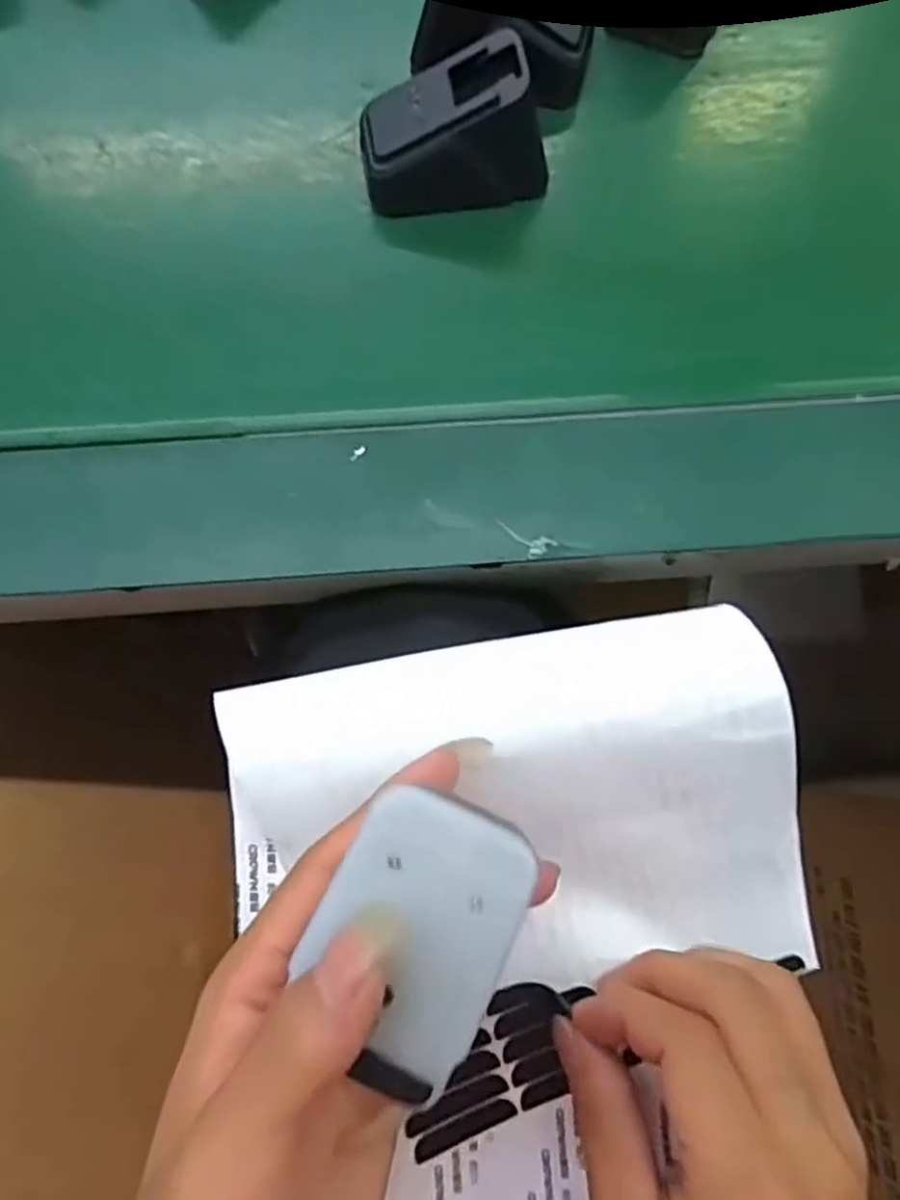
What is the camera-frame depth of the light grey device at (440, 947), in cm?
17.2
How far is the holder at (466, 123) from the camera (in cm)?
27.3
